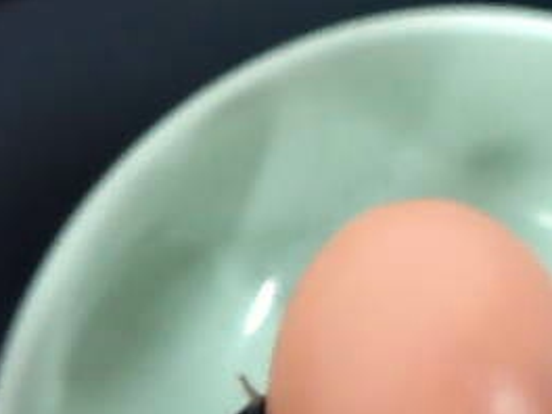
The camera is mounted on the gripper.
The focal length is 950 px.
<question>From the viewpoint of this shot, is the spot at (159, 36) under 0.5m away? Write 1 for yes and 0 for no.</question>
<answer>1</answer>
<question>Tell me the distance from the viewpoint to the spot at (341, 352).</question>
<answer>approx. 11.2cm</answer>
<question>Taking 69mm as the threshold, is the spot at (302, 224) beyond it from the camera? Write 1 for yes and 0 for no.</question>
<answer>1</answer>
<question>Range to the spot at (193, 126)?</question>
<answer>approx. 14.3cm</answer>
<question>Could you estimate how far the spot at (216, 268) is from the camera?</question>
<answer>approx. 16.6cm</answer>
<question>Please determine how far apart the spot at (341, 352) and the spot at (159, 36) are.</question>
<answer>approx. 10.9cm</answer>
